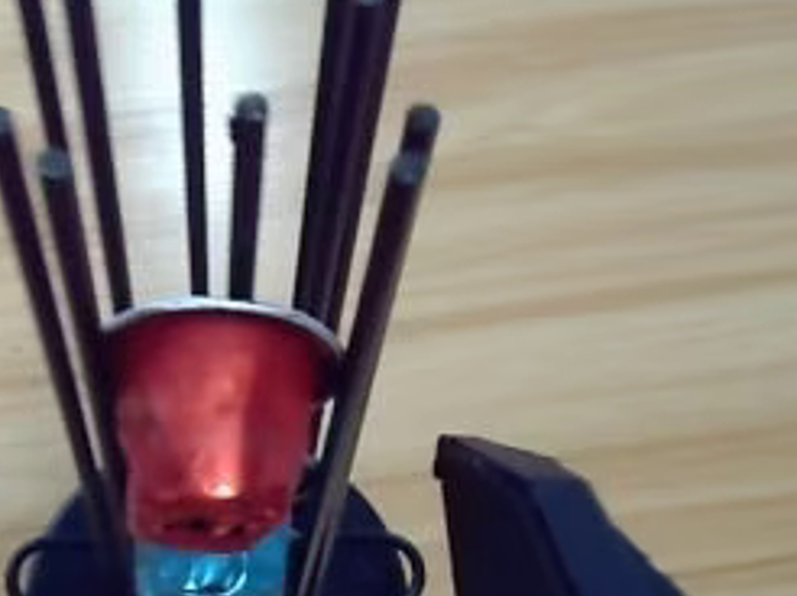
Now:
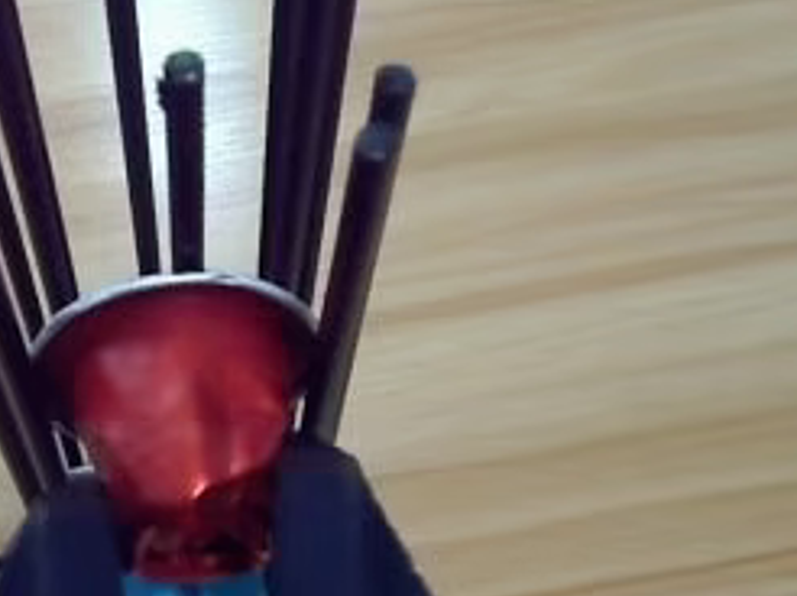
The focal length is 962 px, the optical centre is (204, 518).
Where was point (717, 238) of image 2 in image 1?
[724, 264]
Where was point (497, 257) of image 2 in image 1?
[514, 275]
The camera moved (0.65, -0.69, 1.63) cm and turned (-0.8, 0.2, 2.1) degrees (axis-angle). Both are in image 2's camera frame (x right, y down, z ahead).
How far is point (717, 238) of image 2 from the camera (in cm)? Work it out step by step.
In image 1: (724, 264)
Lens distortion: small
Corrected for the turn = (724, 264) rotated by (0.8, -0.2, -2.1) degrees = (712, 231)
Parallax in y = 231 - 238 = -7 px, too small to triangulate
Depth by eye ≈ 32.1 cm
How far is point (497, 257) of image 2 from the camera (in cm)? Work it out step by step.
In image 1: (514, 275)
Lens distortion: small
Corrected for the turn = (514, 275) rotated by (0.8, -0.2, -2.1) degrees = (502, 250)
Parallax in y = 250 - 257 = -7 px, too small to triangulate
Depth by eye ≈ 31.9 cm
